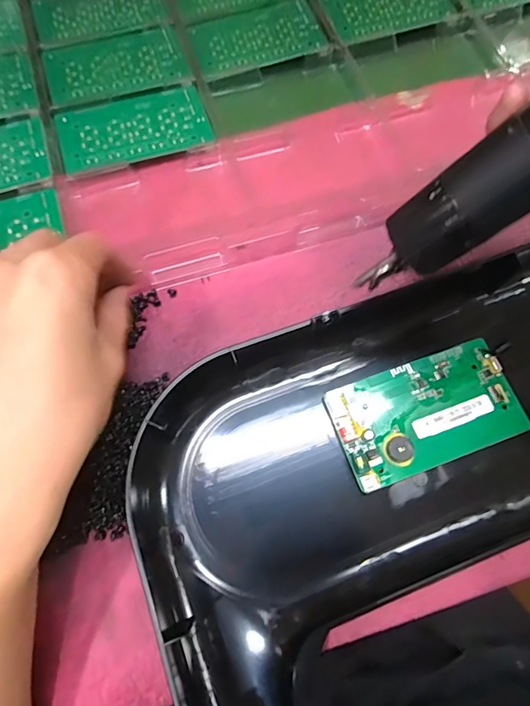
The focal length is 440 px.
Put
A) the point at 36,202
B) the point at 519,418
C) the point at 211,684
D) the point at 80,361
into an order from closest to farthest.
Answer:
the point at 80,361 < the point at 211,684 < the point at 519,418 < the point at 36,202

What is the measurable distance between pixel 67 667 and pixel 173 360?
168 mm

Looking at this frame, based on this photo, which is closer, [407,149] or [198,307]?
[198,307]

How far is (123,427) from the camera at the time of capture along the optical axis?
0.253m

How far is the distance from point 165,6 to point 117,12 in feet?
0.131

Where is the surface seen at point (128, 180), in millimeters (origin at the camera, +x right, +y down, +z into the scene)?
(-95, -120, 308)

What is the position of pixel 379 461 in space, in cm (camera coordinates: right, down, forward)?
(6.4, 6.1, 24.8)

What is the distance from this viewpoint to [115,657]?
0.223 metres

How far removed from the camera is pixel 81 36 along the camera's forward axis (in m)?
0.355

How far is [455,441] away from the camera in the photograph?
0.831 ft

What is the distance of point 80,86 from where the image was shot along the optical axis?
1.102 ft

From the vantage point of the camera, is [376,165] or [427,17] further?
[427,17]

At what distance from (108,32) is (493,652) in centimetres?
60.9

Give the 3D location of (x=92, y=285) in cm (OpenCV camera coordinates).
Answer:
(-7.1, -2.8, 18.2)

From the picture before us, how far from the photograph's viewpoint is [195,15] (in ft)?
1.208

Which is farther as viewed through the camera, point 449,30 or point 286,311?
point 449,30

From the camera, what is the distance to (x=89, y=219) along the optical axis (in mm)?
293

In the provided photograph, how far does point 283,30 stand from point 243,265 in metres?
0.219

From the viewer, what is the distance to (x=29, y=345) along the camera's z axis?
16.0 cm

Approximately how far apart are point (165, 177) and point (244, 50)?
0.140 m

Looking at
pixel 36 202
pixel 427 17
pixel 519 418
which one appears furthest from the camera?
pixel 427 17

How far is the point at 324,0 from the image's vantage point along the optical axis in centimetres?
37.3

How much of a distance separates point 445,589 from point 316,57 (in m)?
0.391
